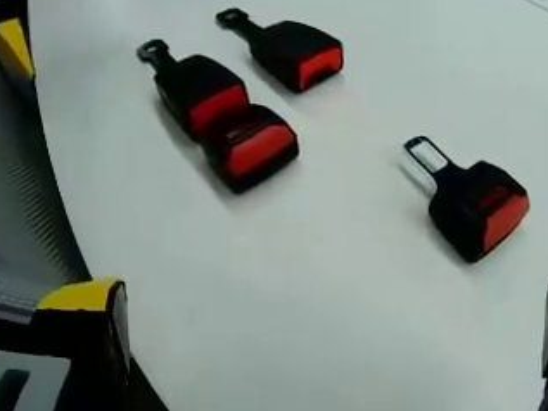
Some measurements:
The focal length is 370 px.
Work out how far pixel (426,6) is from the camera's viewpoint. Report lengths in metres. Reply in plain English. The estimated depth of pixel (426,6) from the camera is 0.379 m.
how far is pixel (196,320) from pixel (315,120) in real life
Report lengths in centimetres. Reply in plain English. Straight-line distance, pixel (315,120) to pixel (196,320): 16.6 cm.
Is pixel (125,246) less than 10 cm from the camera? no
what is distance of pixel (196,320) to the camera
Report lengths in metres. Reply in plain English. The range from the camera to pixel (196,320) is 0.188 m.
